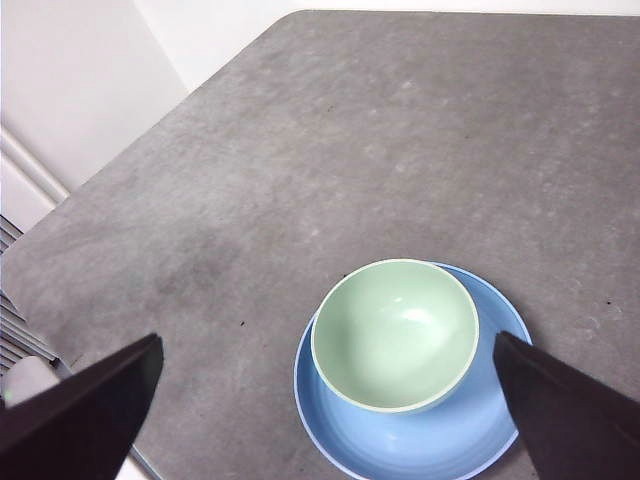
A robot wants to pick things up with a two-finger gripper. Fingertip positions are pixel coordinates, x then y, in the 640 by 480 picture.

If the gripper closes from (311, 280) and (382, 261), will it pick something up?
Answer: No

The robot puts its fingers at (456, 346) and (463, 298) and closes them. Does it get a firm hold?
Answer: No

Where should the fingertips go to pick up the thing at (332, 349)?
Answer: [[405, 340], [484, 308]]

